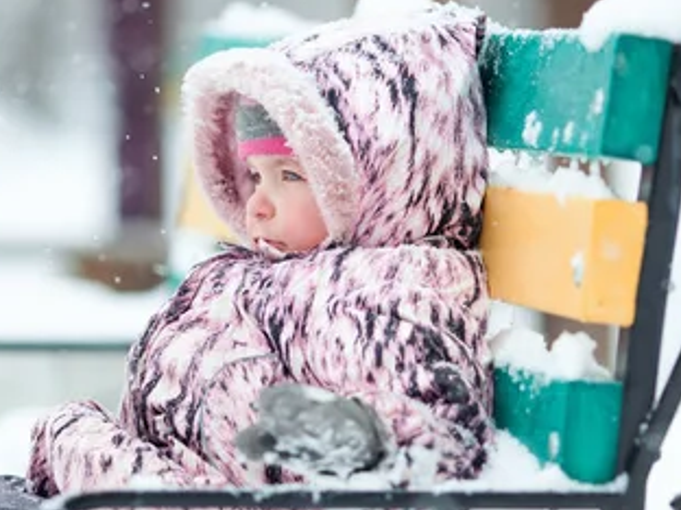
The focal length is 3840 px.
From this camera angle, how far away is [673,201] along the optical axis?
15.2 ft

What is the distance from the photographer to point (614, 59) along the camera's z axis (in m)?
4.64

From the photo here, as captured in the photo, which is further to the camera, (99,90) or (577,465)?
(99,90)

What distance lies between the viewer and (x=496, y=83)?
18.4 feet

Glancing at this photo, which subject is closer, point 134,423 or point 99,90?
point 134,423

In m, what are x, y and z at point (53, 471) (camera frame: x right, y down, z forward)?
(-0.40, 0.30, 5.38)

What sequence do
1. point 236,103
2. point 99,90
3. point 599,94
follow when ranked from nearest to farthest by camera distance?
point 599,94 < point 236,103 < point 99,90

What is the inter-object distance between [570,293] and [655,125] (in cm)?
29

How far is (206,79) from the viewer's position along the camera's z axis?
5.73 meters

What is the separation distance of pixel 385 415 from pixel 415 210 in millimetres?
629

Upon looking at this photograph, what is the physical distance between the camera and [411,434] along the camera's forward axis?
4.68 metres

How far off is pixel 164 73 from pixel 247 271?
15457 millimetres

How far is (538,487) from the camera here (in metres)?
4.61

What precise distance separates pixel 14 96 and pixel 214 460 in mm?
63524

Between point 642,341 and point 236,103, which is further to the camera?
point 236,103

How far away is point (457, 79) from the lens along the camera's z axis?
208 inches

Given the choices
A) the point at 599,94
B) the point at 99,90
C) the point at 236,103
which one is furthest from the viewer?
the point at 99,90

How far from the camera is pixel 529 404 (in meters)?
5.13

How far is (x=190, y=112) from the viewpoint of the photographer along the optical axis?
237 inches

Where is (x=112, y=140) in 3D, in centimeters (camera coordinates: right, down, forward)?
(-117, -59, 1968)

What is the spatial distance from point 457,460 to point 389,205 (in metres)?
0.55

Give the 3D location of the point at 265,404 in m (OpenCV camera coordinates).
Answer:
(-0.09, 0.17, 4.41)

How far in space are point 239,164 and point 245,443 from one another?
5.72 ft
